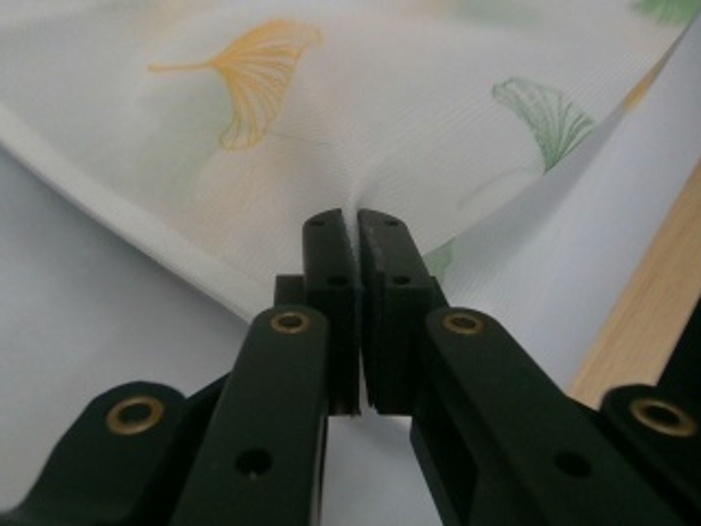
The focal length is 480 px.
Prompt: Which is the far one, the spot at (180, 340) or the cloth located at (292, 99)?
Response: I'd go with the cloth located at (292, 99).

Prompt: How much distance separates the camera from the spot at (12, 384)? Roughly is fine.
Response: Somewhere near 0.12 m.

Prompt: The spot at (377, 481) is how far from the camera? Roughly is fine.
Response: About 0.13 m.

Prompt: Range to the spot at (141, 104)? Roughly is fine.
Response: Its depth is about 0.16 m.

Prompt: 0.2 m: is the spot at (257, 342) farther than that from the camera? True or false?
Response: false

